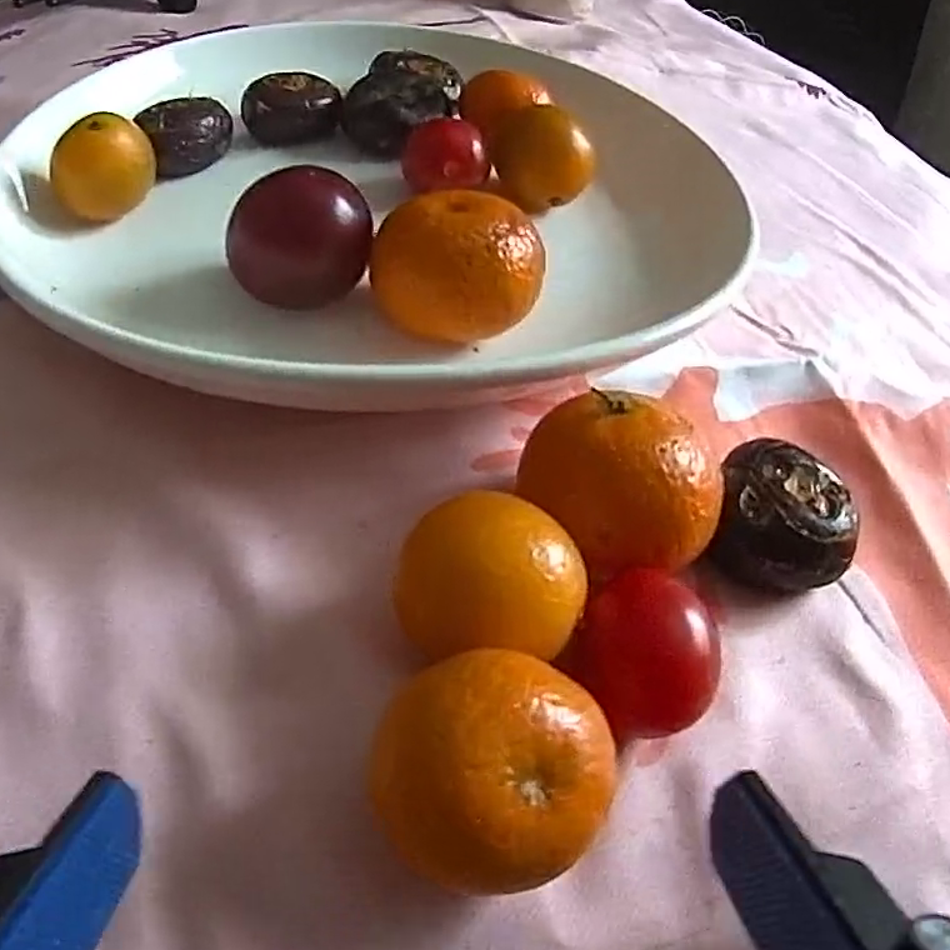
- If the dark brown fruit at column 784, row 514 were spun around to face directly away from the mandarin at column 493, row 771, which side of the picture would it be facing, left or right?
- right
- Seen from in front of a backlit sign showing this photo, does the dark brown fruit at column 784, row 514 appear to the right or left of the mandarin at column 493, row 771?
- right
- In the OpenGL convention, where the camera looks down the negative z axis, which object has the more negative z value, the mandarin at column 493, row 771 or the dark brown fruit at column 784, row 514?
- the dark brown fruit
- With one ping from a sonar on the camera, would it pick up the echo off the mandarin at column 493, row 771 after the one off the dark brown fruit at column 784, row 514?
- no
